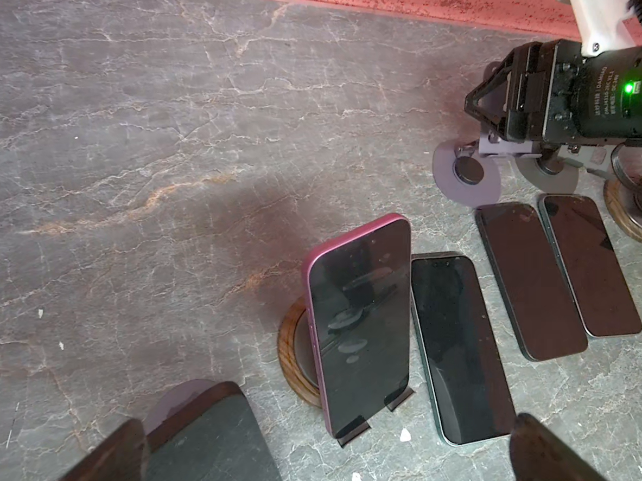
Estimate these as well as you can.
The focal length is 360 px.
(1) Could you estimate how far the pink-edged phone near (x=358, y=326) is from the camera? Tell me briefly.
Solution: I'd say 22.2 centimetres.
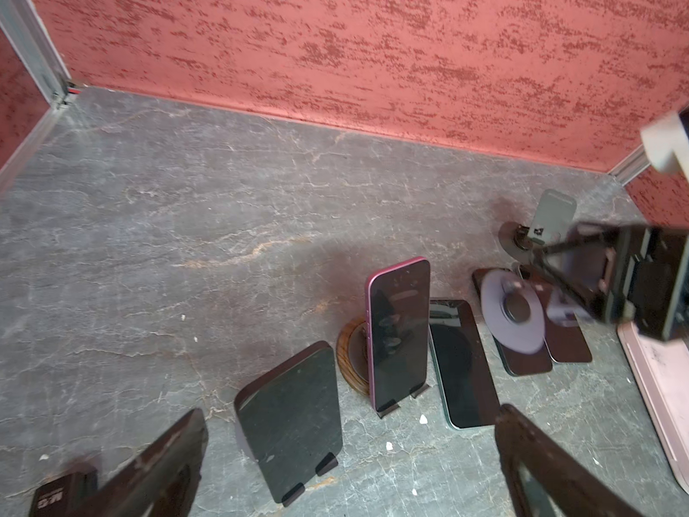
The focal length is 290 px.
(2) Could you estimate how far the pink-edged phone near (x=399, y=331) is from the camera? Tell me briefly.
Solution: I'd say 27.7 centimetres.
